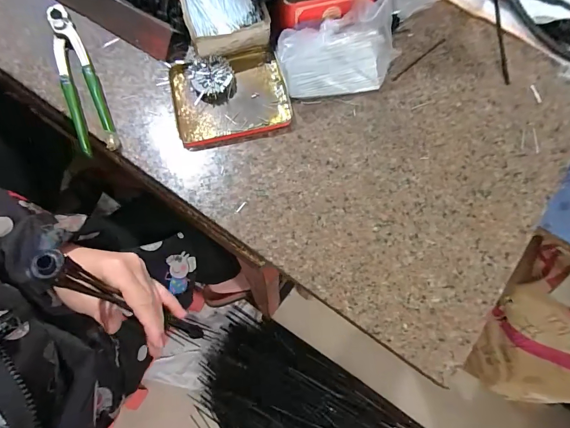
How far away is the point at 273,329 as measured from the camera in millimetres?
1003

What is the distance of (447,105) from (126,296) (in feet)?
1.201

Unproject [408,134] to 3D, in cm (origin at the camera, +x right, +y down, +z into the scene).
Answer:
(12.5, -8.0, 36.7)

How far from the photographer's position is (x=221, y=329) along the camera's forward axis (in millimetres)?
1003

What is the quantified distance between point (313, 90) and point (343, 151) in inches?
3.02

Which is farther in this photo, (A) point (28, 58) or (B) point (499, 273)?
(A) point (28, 58)

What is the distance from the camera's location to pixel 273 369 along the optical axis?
0.911 meters

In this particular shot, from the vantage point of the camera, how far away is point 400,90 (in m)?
0.387

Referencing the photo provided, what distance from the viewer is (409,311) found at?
30.3 centimetres

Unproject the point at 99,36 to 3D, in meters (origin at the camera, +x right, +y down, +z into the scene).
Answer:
(-0.225, -0.213, 0.419)

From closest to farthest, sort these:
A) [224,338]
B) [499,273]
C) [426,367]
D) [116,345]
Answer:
[426,367]
[499,273]
[116,345]
[224,338]

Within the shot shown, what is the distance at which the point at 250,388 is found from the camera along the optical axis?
2.898ft

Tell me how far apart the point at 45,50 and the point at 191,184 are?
0.256 m

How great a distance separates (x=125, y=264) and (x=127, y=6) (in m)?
0.304

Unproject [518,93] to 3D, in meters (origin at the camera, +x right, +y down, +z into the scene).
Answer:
(0.243, -0.124, 0.386)

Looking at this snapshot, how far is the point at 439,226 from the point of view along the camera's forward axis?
1.086 ft

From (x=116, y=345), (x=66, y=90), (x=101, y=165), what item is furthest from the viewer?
(x=101, y=165)

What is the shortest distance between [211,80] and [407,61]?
0.708 feet

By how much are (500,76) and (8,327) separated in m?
0.508

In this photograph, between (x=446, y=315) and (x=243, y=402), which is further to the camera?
(x=243, y=402)

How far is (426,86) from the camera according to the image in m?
0.389

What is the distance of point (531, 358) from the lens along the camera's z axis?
0.794 m

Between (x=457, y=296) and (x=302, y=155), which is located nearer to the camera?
(x=457, y=296)
